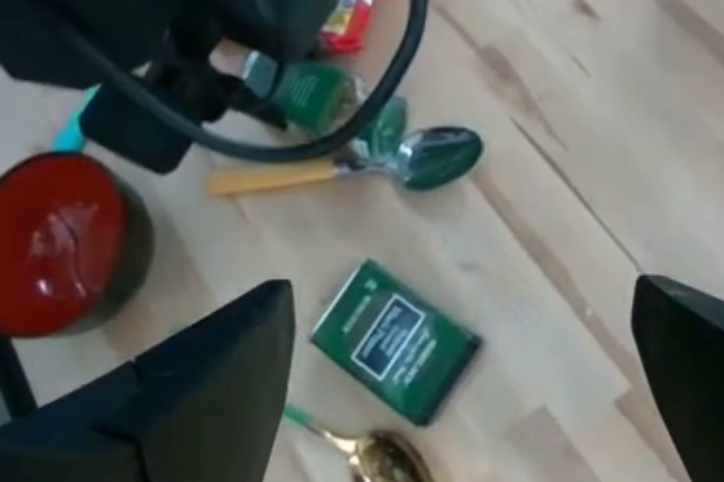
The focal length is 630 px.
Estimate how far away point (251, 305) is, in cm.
9.3
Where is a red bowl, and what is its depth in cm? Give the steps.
Pixel: (62, 230)
Opposite edges: (59, 153), (59, 331)
Size in pixels = 331 − 153 = 178 px
Physical size ≈ 10.8 cm
Distance from the camera = focal length × physical size ÷ size in pixels = 630 × 10.8 ÷ 178 = 38.2 cm
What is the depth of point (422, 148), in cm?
38.2
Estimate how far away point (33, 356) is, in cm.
42.0
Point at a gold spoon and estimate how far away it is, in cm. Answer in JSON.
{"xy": [393, 479], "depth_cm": 32.9}
